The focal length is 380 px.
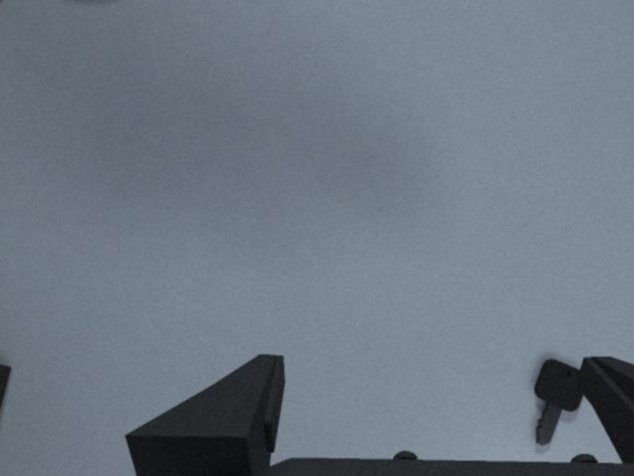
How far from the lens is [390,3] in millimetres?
211

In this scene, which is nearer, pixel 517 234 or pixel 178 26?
pixel 517 234

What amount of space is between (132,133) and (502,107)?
19.8 centimetres

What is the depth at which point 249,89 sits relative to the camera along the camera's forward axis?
20.9 centimetres

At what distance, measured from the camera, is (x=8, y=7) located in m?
0.222

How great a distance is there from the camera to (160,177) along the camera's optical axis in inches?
8.12

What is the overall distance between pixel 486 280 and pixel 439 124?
84 millimetres

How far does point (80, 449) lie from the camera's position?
193 millimetres

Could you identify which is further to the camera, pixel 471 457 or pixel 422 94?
pixel 422 94

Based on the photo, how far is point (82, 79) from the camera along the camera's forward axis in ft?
0.704

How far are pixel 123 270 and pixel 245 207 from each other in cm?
7.2

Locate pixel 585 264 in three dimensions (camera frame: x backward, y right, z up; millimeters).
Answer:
(-191, 133, -13)

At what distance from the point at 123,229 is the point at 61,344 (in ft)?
0.220

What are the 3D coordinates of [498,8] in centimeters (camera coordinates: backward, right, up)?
(-20.8, 9.7, 12.3)

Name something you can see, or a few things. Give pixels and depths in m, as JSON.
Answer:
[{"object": "key", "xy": [555, 395], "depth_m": 0.182}]

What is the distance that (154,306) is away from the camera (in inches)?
7.83

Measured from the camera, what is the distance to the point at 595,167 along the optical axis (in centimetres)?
19.6
